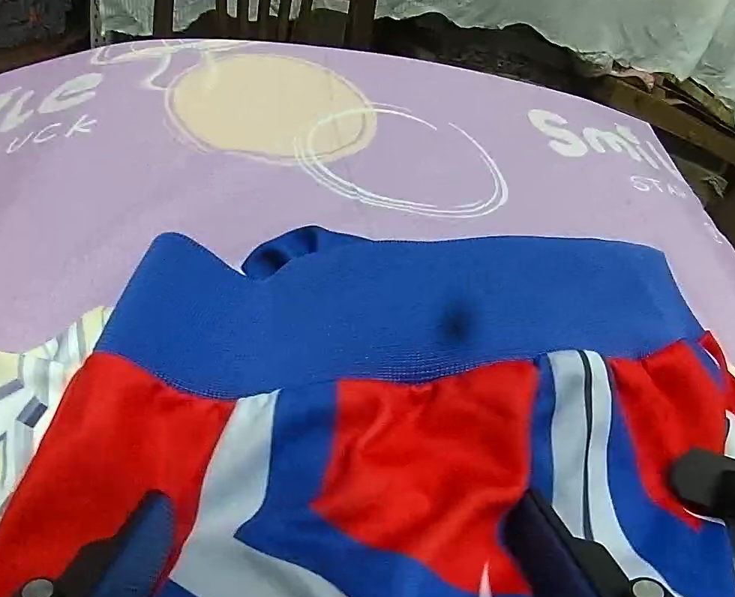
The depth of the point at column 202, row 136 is 0.263 metres.
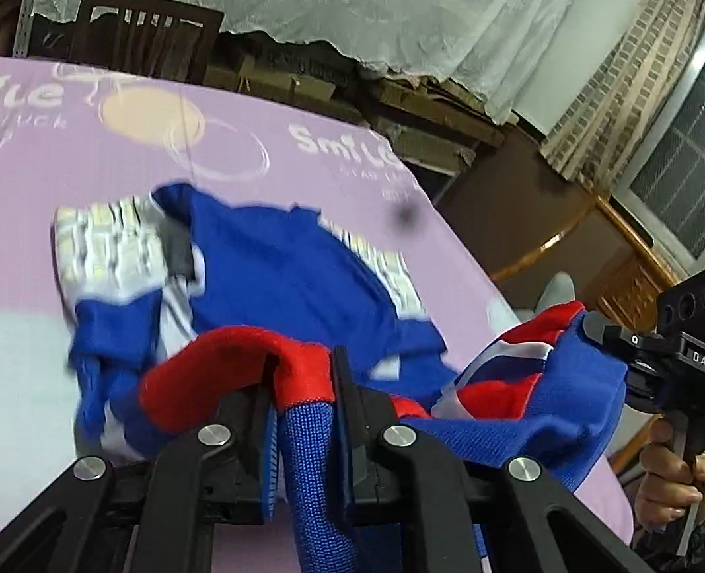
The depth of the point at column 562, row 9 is 1.276 metres.
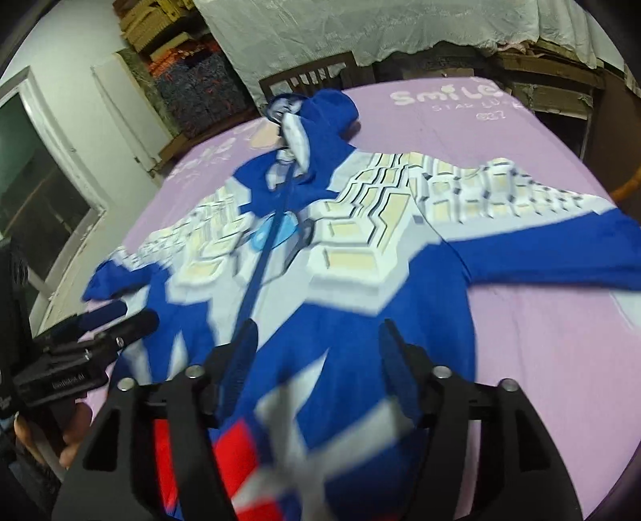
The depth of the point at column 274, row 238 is 0.238 metres.
